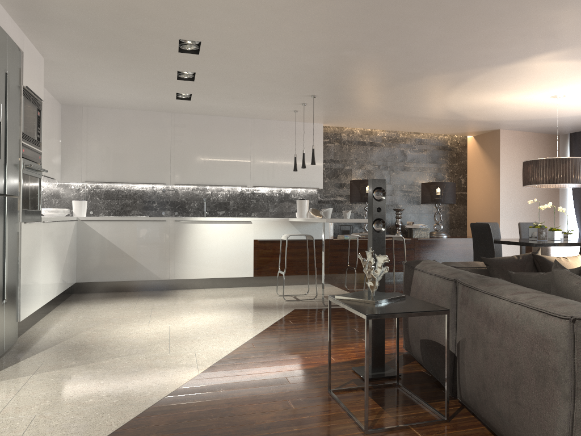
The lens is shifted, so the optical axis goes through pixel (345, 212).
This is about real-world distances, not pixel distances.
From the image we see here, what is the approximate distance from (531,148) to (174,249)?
602 centimetres

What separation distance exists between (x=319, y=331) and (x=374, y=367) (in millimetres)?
1289

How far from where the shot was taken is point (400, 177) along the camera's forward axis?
8.75 metres

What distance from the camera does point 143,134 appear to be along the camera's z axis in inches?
277

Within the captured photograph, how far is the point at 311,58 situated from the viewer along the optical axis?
15.3 feet

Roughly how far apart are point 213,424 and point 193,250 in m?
4.74

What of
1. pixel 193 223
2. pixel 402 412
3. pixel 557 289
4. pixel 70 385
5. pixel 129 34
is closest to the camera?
pixel 557 289

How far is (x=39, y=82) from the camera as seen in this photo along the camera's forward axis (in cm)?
456

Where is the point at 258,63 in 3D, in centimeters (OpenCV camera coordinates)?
(-84, -145, 482)

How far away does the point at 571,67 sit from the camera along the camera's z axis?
16.1 ft

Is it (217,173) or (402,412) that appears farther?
(217,173)

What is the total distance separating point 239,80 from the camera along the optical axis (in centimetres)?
543

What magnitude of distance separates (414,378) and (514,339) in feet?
4.10

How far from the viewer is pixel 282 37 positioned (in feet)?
13.5

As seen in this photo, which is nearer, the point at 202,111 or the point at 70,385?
the point at 70,385

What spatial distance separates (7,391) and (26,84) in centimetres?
255

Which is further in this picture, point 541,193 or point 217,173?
point 541,193

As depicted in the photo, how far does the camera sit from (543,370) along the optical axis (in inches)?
73.2

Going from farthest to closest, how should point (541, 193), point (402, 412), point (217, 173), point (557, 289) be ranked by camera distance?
point (541, 193), point (217, 173), point (402, 412), point (557, 289)

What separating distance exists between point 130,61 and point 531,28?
11.9 feet

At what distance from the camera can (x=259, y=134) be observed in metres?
7.58

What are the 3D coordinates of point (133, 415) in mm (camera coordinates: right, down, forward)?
(-1081, 1031, 2545)

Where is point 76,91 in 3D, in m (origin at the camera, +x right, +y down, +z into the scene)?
(-3.21, -1.45, 5.95)
